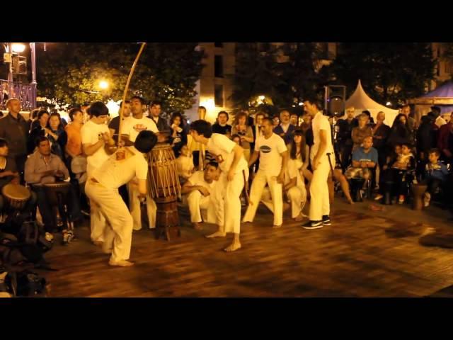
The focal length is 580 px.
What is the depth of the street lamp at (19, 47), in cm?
1577.3
